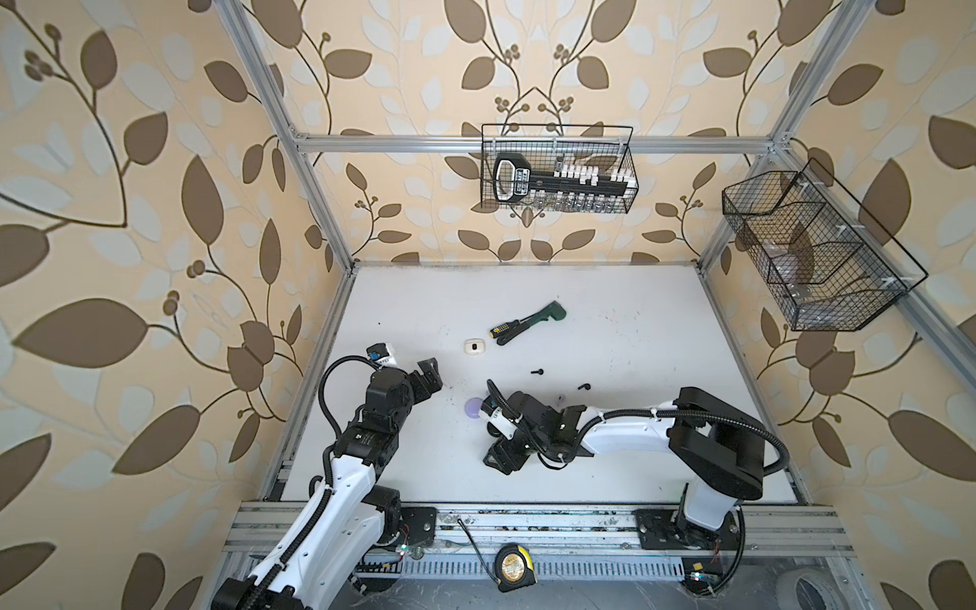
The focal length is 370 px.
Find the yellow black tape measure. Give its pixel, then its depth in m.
(514, 568), 0.682 m
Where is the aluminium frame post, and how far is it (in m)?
(828, 56), 0.769 m
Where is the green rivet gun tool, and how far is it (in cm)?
(502, 332), 103.2 cm
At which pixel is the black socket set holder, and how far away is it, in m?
(514, 178), 0.848 m
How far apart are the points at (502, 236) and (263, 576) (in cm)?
95.5
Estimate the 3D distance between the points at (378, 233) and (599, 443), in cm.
91.8
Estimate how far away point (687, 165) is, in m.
0.994
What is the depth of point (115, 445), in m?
0.536
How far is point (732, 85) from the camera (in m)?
0.838
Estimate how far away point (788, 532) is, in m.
0.759
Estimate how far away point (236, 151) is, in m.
0.780
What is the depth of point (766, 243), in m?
0.835
